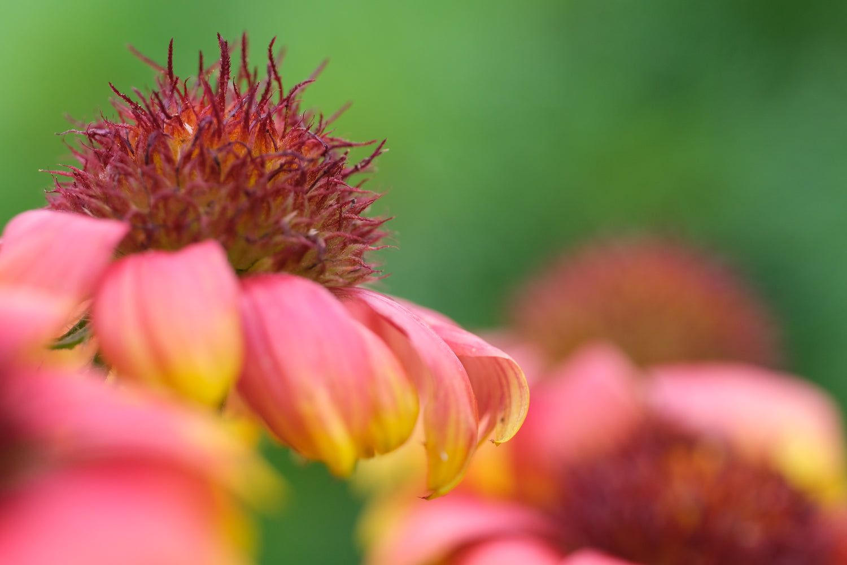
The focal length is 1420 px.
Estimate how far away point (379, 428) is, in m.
0.104
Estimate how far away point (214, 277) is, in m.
0.102
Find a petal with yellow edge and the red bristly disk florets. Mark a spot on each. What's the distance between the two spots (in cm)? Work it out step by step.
Petal with yellow edge: at (428, 383), depth ≈ 10.9 cm
Red bristly disk florets: at (228, 175), depth ≈ 11.6 cm
Difference in the image plane ≈ 2.3 cm
Depth difference = 11.6 - 10.9 = 0.7 cm
Straight-line distance = √(difference in the image plane² + depth difference²) = √(2.3² + 0.7²) = 2.4 cm
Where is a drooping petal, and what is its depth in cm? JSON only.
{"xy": [127, 430], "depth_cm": 12.2}
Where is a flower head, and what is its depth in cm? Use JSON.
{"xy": [262, 278], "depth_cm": 11.1}
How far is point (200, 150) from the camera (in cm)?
11.5
